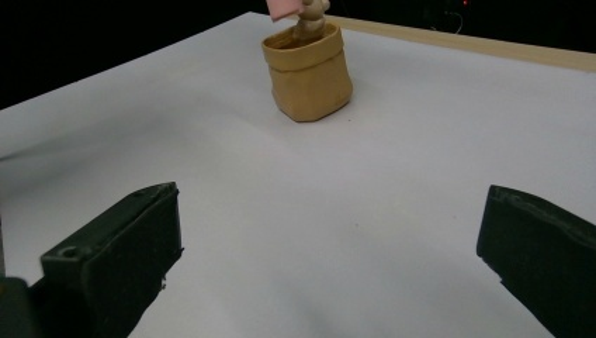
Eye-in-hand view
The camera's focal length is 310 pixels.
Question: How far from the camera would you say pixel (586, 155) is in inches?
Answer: 8.6

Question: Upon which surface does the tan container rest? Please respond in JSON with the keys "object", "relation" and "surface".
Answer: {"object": "tan container", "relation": "on", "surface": "white tabletop"}

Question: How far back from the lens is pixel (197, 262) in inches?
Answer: 8.4

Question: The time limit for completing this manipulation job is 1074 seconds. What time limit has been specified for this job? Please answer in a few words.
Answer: 1074 seconds

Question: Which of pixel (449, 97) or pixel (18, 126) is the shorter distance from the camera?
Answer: pixel (449, 97)

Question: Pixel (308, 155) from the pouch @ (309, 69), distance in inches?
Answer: 3.1

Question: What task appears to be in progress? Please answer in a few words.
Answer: Possibly placing or retrieving items at a container

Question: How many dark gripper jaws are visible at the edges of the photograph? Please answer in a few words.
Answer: Two gripper jaws

